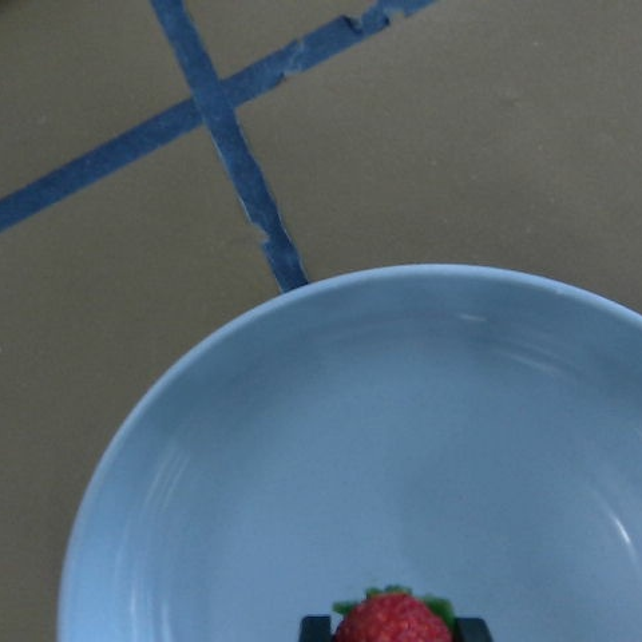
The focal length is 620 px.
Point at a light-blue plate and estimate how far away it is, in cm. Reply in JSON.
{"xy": [483, 438], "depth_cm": 18.3}
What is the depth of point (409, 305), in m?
0.181
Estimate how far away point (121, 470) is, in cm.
18.6
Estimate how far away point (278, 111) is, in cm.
20.1
